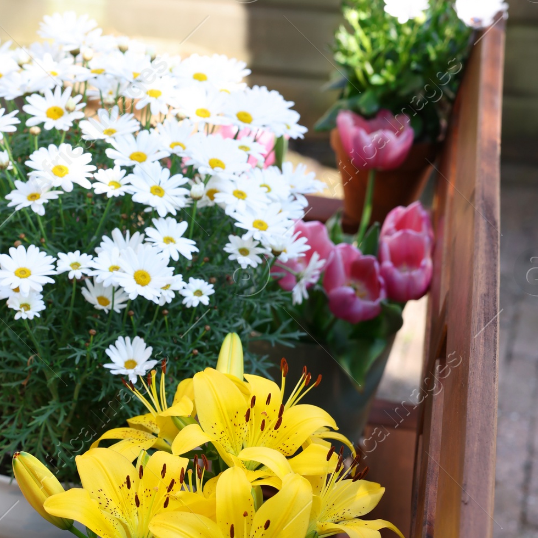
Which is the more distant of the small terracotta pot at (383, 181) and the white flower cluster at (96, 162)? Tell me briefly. The small terracotta pot.
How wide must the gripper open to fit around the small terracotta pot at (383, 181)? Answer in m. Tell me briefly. I'd say 0.13 meters.
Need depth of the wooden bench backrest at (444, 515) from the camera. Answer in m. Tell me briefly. Close to 1.42 meters.
